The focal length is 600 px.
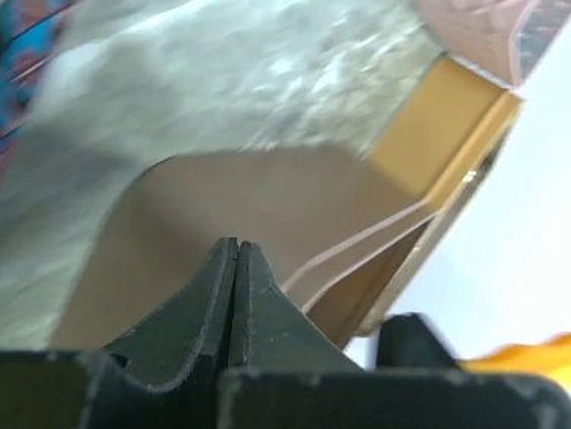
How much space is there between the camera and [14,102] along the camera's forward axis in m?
0.101

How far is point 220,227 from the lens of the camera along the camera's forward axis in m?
0.159

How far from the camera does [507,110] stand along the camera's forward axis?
352mm

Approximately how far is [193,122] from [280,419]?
0.491 feet

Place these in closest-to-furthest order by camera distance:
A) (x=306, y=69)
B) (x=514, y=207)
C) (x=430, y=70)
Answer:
(x=306, y=69), (x=430, y=70), (x=514, y=207)

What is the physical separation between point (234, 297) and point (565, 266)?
0.773 meters

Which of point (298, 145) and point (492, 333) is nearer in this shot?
point (298, 145)

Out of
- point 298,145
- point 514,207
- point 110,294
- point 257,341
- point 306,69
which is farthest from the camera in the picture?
point 514,207

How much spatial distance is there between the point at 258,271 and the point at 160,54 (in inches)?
2.38

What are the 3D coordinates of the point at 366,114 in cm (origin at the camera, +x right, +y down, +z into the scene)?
(4.3, -5.3, 31.7)

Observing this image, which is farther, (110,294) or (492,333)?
(492,333)

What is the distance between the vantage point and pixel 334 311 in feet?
1.042

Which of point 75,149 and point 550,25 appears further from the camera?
point 550,25

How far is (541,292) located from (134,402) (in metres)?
0.832

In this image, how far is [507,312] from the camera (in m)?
0.810

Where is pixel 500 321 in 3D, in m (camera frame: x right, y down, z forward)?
(0.288, 0.143, 0.814)

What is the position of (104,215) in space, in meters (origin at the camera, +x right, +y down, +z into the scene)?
(-0.051, 0.000, 0.166)

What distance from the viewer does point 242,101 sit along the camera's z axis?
192 millimetres

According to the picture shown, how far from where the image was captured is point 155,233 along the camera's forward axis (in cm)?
15.8

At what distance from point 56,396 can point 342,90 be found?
0.242m

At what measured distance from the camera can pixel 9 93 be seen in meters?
0.099

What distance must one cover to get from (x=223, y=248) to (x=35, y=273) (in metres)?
0.057

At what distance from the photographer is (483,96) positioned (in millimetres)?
354
